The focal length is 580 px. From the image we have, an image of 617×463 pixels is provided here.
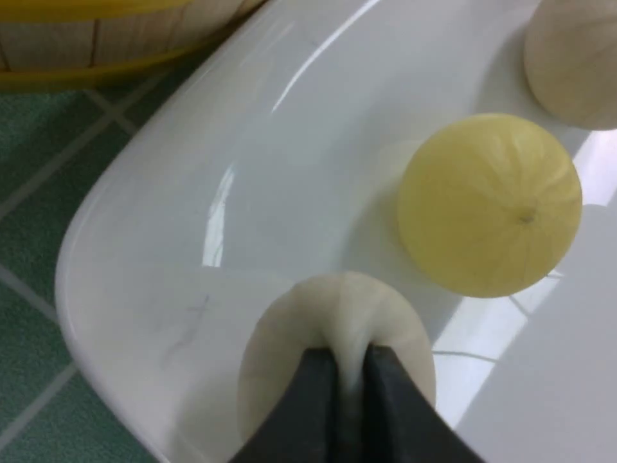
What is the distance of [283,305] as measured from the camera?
0.128 metres

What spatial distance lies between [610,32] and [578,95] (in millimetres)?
21

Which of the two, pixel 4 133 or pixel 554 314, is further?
pixel 554 314

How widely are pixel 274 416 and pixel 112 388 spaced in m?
0.056

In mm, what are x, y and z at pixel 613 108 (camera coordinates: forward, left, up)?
(186, -98, 39)

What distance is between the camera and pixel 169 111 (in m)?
0.141

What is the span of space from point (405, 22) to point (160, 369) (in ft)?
0.416

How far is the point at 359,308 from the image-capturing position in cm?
11.8

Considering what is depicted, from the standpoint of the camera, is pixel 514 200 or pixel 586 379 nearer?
pixel 514 200

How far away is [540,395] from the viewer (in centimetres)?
20.2

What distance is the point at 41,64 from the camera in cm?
13.1

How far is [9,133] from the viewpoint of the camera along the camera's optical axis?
5.79 inches

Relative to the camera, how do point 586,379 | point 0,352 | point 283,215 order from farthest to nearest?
point 586,379 > point 283,215 > point 0,352

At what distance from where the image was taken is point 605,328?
21.6 cm

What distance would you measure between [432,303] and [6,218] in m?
0.125

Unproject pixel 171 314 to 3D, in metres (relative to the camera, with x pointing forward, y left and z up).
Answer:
(0.150, 0.035, -0.021)

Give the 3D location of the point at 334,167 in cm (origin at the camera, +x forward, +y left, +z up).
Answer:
(17.6, -0.8, 1.9)

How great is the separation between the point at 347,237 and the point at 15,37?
0.331ft

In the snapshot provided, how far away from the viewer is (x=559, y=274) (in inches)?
8.21

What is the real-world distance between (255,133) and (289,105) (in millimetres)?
14

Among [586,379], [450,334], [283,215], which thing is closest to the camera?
[283,215]

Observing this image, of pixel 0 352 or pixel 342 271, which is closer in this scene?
pixel 0 352

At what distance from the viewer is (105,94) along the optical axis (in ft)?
0.511
